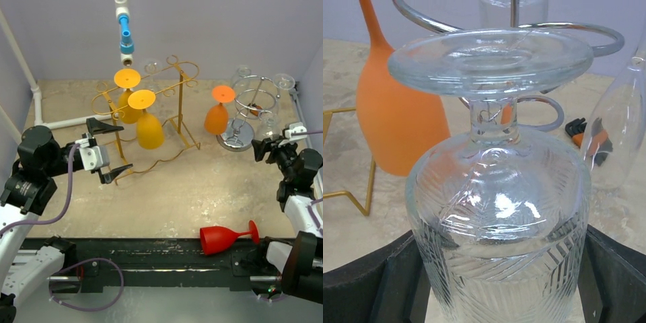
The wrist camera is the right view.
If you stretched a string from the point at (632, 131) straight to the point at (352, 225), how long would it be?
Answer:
Around 31.8 centimeters.
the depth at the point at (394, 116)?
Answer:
Depth: 25.1 centimeters.
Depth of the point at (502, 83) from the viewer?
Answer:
7.6 centimeters, roughly.
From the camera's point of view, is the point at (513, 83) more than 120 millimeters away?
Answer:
no
